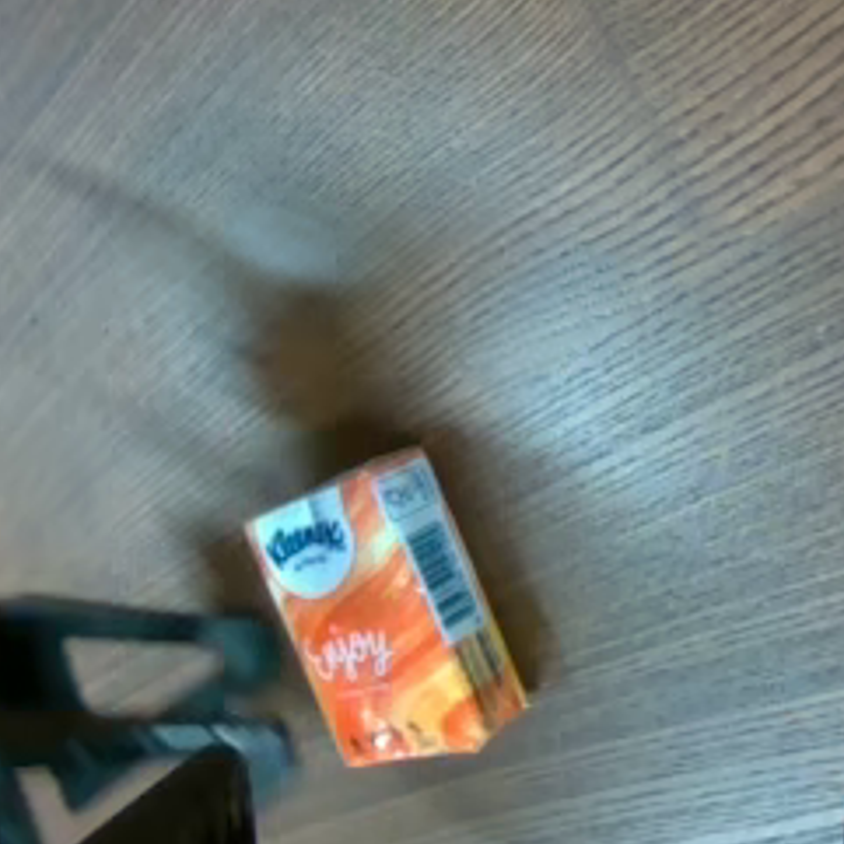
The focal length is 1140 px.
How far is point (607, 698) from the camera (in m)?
0.28
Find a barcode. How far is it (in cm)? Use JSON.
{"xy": [432, 541], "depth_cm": 28.5}
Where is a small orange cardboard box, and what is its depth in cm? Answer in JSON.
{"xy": [362, 558], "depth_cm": 28.2}
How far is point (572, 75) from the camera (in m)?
0.24
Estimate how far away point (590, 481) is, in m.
0.27
